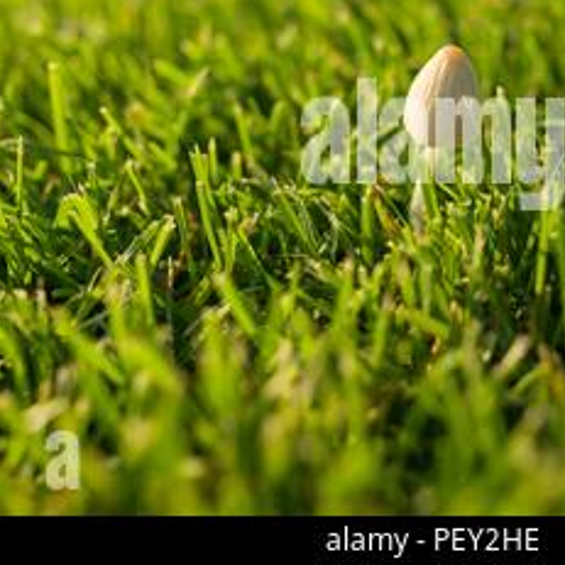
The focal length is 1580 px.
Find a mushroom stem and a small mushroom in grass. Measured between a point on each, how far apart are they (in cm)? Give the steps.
Mushroom stem: at (424, 189), depth ≈ 28.3 cm
Small mushroom in grass: at (424, 111), depth ≈ 28.2 cm
Difference in the image plane ≈ 1.4 cm
Depth difference = 28.3 - 28.2 = 0.1 cm
Straight-line distance = sqrt(difference in the image plane^2 + depth difference^2) = sqrt(1.4^2 + 0.1^2) = 1.4 cm
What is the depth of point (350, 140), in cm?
30.8
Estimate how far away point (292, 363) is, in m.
0.247
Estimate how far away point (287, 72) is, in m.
0.348
